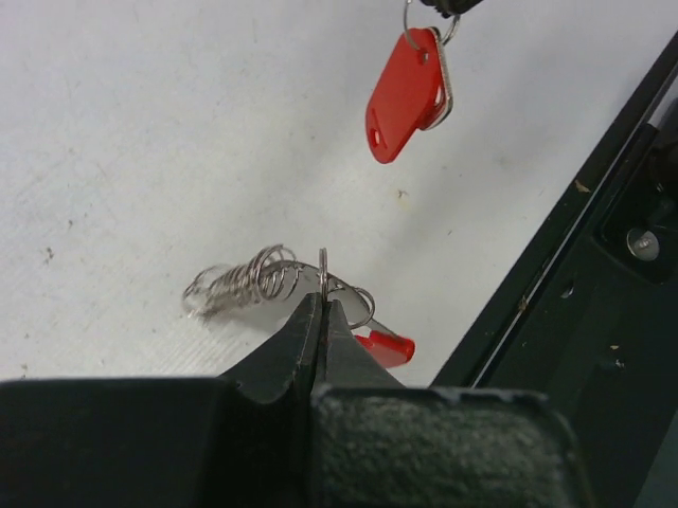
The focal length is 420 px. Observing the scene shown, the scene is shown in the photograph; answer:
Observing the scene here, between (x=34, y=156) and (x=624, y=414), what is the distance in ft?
1.579

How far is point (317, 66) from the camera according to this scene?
0.360 m

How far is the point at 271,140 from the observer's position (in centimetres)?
33.5

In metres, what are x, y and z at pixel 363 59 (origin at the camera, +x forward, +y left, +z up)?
(0.368, -0.024, 0.177)

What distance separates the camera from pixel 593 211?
14.24 inches

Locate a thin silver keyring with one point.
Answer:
[323,262]

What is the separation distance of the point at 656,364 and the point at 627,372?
0.027 m

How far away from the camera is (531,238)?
343mm

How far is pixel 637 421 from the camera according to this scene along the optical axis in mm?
310

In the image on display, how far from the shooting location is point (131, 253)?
0.296 metres

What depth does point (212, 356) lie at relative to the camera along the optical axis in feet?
0.933

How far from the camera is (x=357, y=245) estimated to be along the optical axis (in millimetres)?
320

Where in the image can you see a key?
(408, 95)

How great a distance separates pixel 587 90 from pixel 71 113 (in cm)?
45.4

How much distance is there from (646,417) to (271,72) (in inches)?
15.90

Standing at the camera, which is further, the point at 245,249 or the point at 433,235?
the point at 433,235

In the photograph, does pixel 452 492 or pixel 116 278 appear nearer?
pixel 452 492

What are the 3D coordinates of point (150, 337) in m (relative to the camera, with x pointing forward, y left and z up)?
(0.282, 0.127, -0.053)
